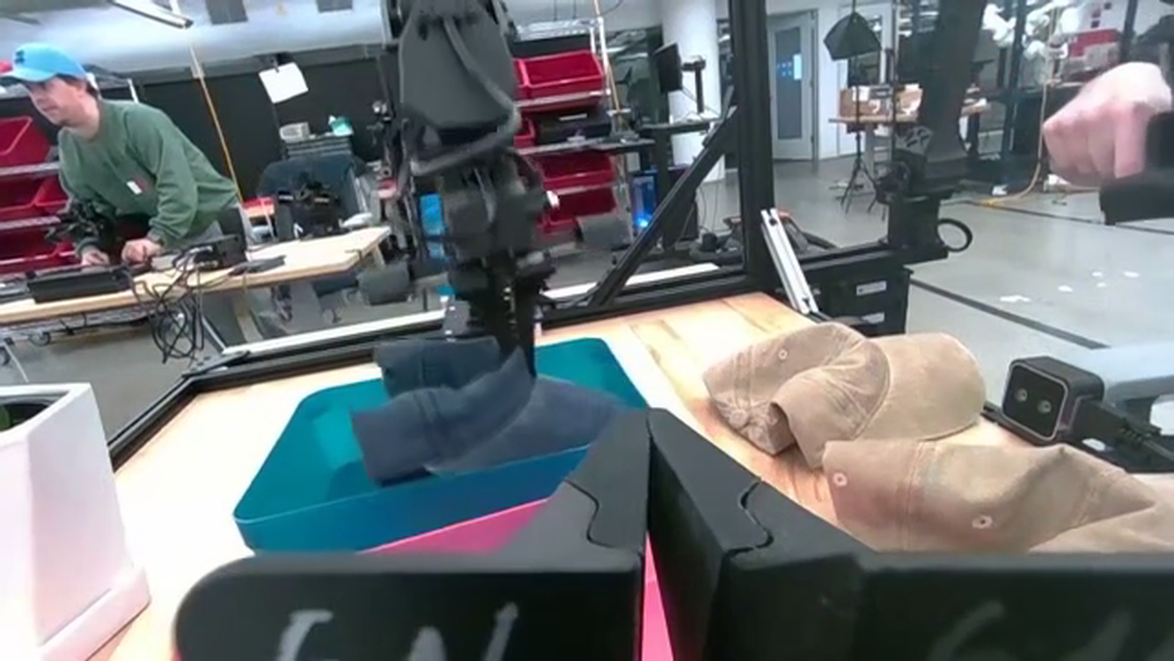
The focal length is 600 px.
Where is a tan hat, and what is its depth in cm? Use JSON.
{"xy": [817, 386], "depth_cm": 40.1}
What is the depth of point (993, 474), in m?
0.288
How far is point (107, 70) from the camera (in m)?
3.346
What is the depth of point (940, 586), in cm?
3.4
